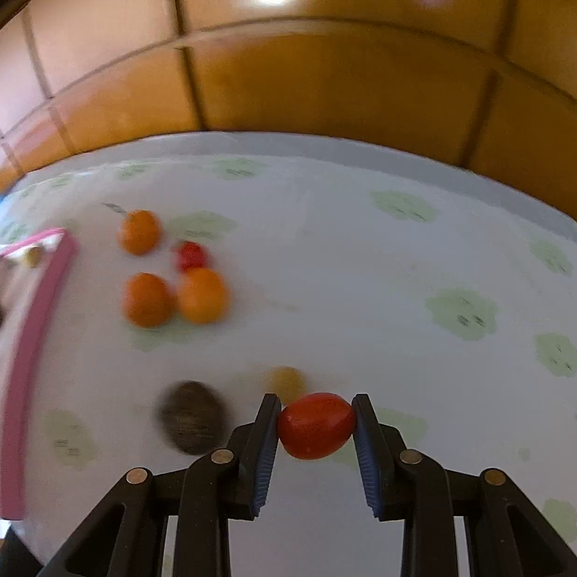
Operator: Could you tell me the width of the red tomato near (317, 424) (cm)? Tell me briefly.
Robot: The physical width of the red tomato near (317, 424) comes out to 3.1 cm.
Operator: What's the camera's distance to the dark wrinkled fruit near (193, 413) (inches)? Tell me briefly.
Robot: Looking through the camera, the dark wrinkled fruit near (193, 413) is about 5.6 in away.
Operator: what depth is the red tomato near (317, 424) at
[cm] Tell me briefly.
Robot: Measured from the camera, the red tomato near (317, 424) is 10.5 cm away.
